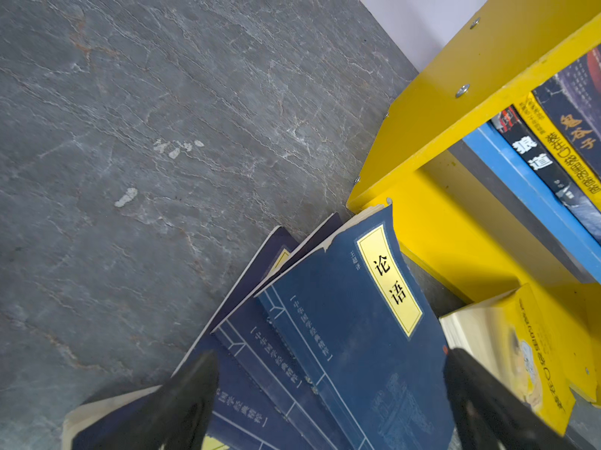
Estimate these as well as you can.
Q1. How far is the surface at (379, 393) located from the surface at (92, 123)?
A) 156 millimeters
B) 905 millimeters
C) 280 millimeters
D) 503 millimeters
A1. C

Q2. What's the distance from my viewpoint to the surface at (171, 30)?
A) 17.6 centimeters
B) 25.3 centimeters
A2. B

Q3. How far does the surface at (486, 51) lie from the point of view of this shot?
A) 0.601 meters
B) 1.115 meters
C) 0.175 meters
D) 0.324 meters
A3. C

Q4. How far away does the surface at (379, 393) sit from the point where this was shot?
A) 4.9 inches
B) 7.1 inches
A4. B

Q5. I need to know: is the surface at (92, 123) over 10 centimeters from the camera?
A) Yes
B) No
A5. A

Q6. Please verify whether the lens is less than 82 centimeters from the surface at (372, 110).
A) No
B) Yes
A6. B

